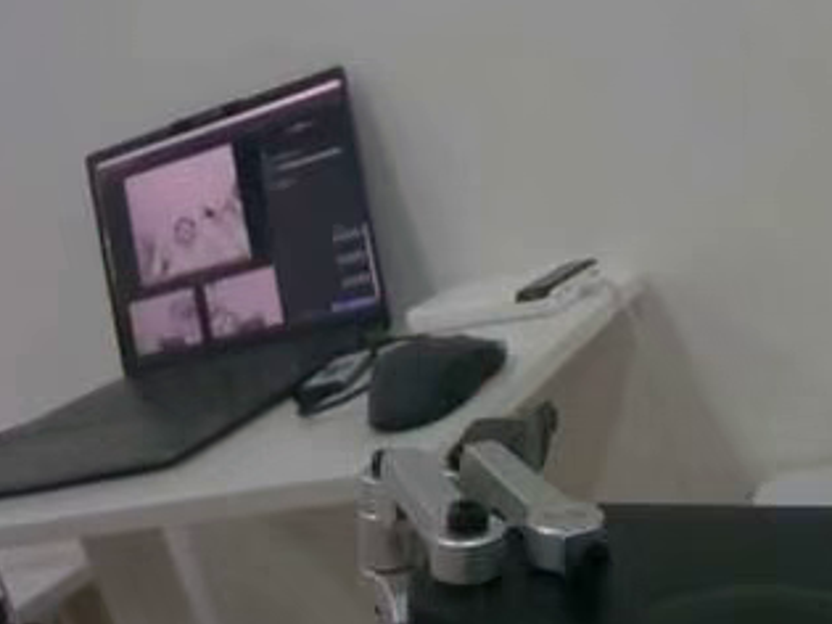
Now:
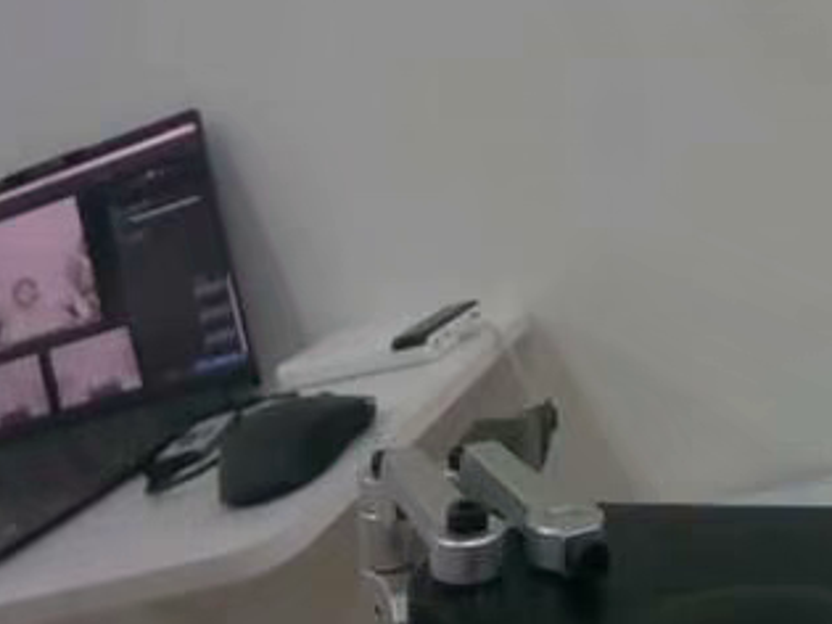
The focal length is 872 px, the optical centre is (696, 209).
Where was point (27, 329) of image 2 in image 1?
[186, 264]
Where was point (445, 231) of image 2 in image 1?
[567, 191]
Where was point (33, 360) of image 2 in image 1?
[189, 293]
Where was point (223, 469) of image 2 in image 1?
[370, 397]
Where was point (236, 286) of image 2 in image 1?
[372, 235]
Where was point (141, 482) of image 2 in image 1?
[292, 405]
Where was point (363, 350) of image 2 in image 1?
[488, 299]
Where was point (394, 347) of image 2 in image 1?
[519, 299]
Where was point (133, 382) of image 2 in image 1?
[276, 318]
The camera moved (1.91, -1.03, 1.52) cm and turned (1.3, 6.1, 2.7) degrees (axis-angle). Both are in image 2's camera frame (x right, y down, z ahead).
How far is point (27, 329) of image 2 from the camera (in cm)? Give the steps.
In image 1: (186, 264)
Lens distortion: too large to triangulate
Depth by eye ≈ 83.2 cm
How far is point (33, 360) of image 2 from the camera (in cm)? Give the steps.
In image 1: (189, 293)
Lens distortion: too large to triangulate
Depth by eye ≈ 83.0 cm
